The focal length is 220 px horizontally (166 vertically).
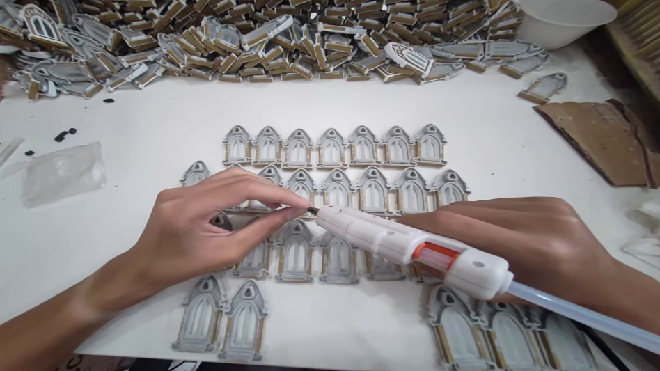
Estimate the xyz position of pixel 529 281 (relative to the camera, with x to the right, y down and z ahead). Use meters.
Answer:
(0.110, 0.072, 0.135)

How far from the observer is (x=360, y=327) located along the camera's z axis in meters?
0.185

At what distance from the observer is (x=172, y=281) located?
0.141 metres

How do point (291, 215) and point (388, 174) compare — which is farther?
point (388, 174)

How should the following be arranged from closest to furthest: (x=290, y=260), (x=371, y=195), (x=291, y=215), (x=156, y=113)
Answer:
(x=291, y=215) < (x=290, y=260) < (x=371, y=195) < (x=156, y=113)

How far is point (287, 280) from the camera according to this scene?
0.623 ft

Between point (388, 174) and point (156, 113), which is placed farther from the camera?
point (156, 113)

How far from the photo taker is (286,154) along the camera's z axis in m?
0.262

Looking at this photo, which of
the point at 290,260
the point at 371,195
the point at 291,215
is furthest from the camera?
the point at 371,195

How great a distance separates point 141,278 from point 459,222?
21.4cm

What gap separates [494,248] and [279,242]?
0.161 metres

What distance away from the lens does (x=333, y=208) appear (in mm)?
166

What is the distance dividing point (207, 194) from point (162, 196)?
37 millimetres

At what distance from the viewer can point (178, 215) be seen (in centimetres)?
11.6

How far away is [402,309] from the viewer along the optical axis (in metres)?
0.195

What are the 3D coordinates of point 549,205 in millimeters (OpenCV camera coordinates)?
(133, 17, 154)

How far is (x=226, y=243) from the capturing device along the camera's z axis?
0.477 feet

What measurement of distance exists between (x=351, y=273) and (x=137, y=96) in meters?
0.432

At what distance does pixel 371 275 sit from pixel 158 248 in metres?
0.174

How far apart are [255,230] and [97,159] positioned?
267mm

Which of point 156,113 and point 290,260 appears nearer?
point 290,260

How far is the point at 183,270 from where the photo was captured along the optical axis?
0.444ft

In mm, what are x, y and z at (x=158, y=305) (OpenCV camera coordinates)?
(-158, 148, 176)
